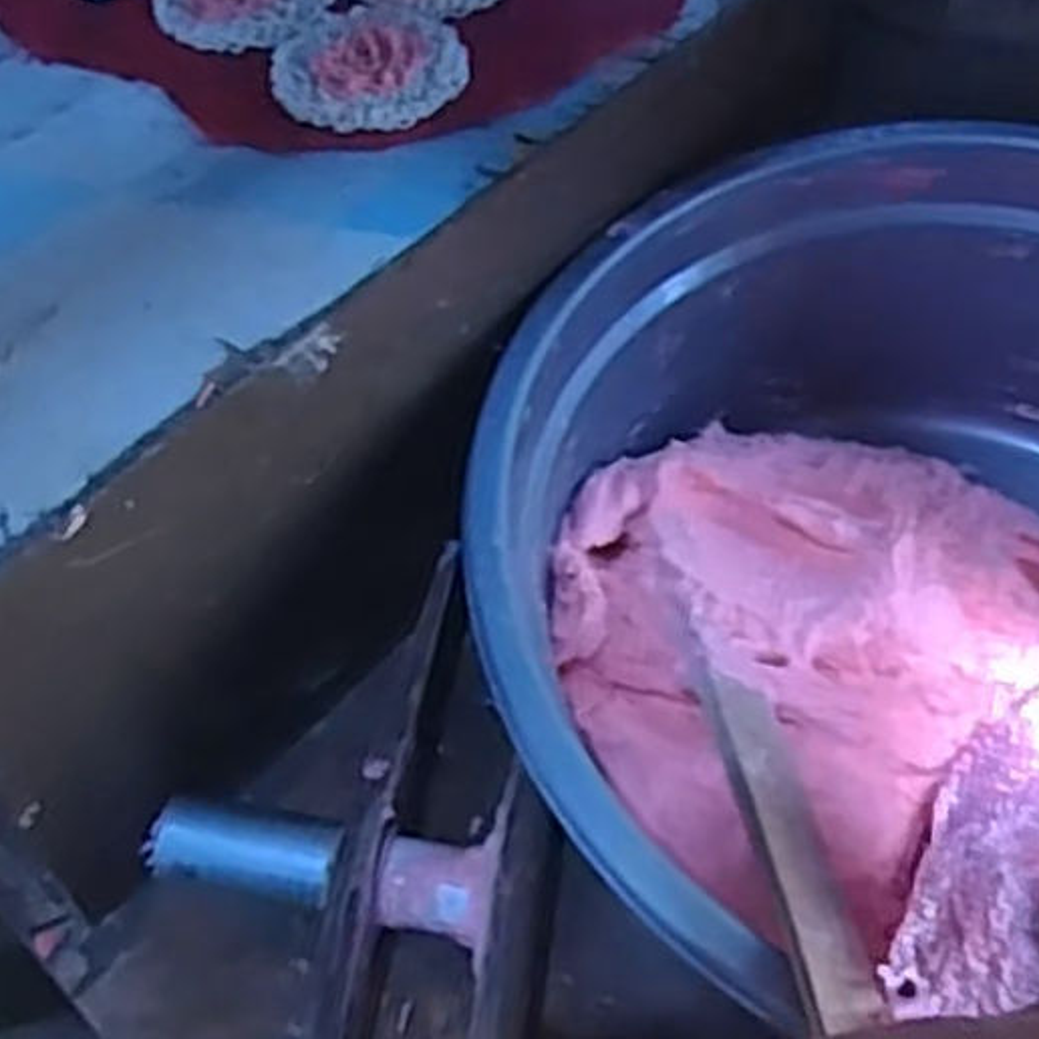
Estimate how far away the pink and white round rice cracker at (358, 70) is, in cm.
57.8
